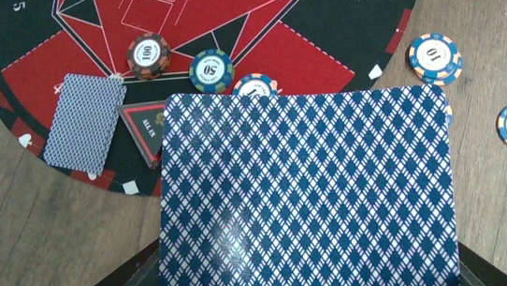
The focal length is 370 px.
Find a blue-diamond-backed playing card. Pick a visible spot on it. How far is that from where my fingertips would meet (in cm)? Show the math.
Where the fingertips would meet: at (305, 252), depth: about 9.5 cm
Blue-diamond-backed playing card: at (309, 208), depth: about 7.5 cm
Ahead = object depth - fingertip depth = 7.5 - 9.5 = -2.0 cm
Right of the fingertips: about 0.1 cm
Down from the fingertips: about -1.6 cm
Distance = sqrt(ahead^2 + right^2 + down^2) = sqrt((-2.0)^2 + 0.1^2 + (-1.6)^2) = 2.6 cm
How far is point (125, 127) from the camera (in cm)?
33.9
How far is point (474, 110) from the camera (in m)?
0.301
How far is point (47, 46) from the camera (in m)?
0.373
